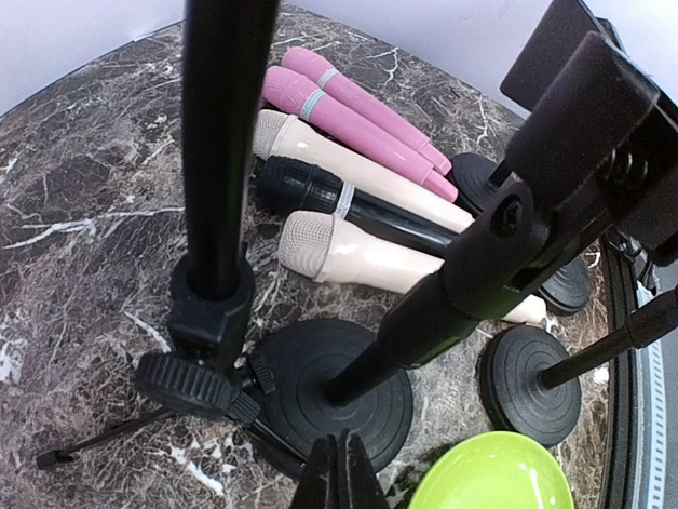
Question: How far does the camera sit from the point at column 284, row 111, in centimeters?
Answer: 36.4

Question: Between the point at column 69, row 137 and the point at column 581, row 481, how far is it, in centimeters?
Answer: 55.9

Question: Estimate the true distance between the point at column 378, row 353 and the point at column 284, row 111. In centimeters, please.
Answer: 30.1

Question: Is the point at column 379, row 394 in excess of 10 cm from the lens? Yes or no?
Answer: yes

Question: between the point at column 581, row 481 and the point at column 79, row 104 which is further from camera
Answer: point at column 79, row 104

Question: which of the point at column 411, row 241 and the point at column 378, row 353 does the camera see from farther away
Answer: point at column 411, row 241

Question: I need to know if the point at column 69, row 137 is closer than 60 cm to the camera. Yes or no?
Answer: yes

